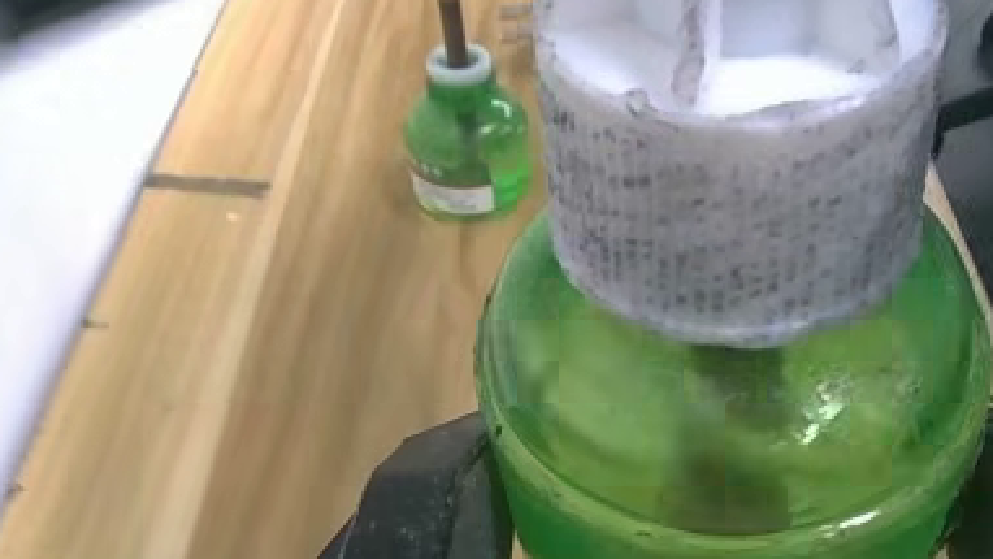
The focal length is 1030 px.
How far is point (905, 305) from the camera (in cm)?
7.2
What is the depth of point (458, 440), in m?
0.088
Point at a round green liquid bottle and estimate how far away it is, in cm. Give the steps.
Position in the image: (731, 516)
Opposite edges: (494, 448), (977, 452)
Size in the image = sqrt((977 - 494)^2 + (452 - 448)^2) = 483 px
True size: about 3.8 cm
Distance from the camera = focal length * true size / size in the image = 1030 * 3.8 / 483 = 8.1 cm
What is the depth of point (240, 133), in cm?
38.6
